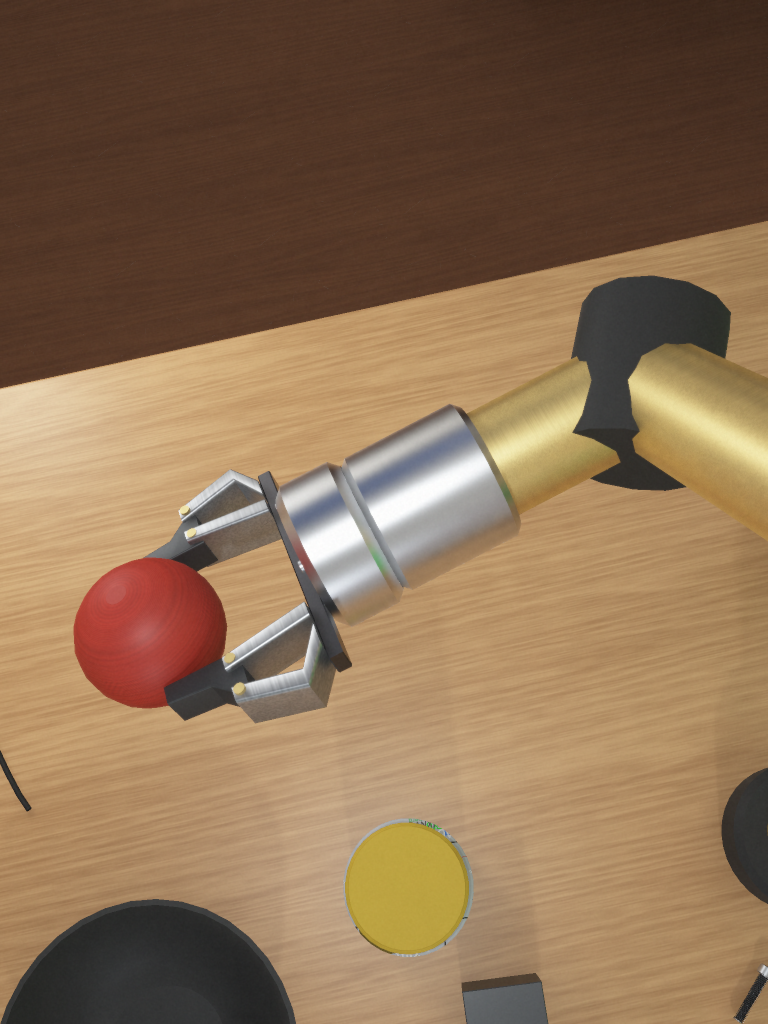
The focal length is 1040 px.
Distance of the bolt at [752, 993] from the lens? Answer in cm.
56.6
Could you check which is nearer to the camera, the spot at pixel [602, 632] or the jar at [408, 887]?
jar at [408, 887]
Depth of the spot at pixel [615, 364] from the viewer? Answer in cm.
39.8
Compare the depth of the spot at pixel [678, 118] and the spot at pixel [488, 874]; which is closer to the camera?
spot at pixel [488, 874]
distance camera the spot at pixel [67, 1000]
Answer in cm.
57.4
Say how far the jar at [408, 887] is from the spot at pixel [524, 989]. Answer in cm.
9.4
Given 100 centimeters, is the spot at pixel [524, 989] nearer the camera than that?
yes
